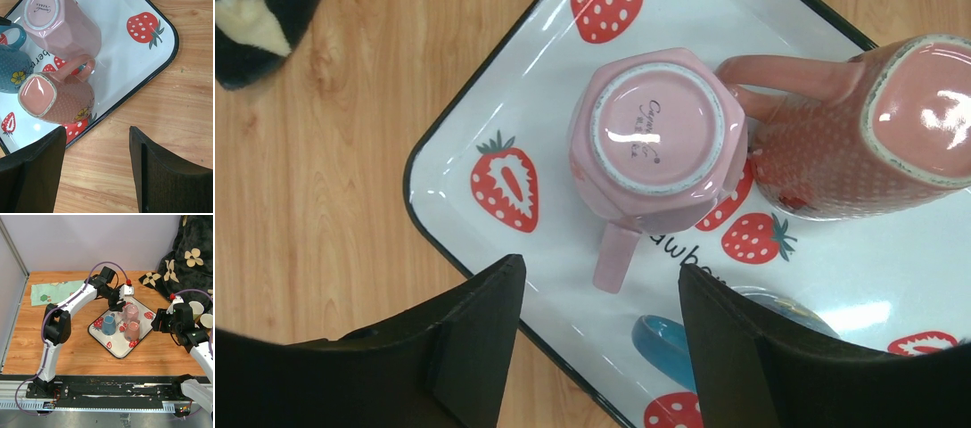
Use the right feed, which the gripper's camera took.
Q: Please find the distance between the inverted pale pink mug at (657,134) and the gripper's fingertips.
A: Estimated at 5 cm.
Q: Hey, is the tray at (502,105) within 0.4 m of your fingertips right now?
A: Yes.
